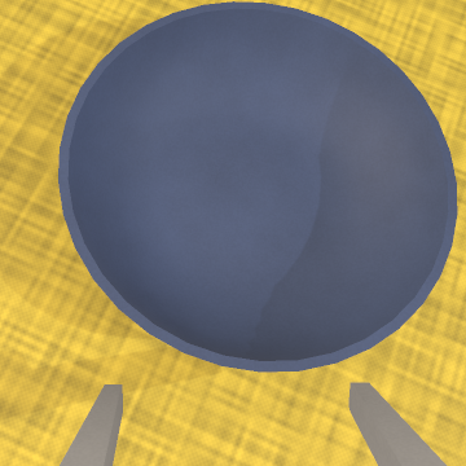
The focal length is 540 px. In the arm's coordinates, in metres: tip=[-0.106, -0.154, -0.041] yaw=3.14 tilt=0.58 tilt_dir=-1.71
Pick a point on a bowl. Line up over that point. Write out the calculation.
Bowl: pixel (258, 187)
Where the gripper would land: (221, 397)
Offset right in the image ≈ 0.015 m
Offset up in the image ≈ 0.073 m
Image right, in the arm's axes = (cos(yaw), sin(yaw)) = (cos(3.14), sin(3.14)) = (-1.000, 0.002)
Image up, in the arm's axes = (-sin(yaw), cos(yaw)) = (-0.002, -1.000)
Move = offset right × image right + offset up × image up = 0.015 × (-1.000, 0.002) + 0.073 × (-0.002, -1.000) = (-0.015, -0.073) m
Goal = tip + move = (-0.106, -0.154) + (-0.015, -0.073) = (-0.121, -0.227) m
Distance to move = √((-0.015)² + (-0.073)²) = 0.075 m
Lined up to begin with (within 0.02 m)? 0.075 ≥ 0.02, so no
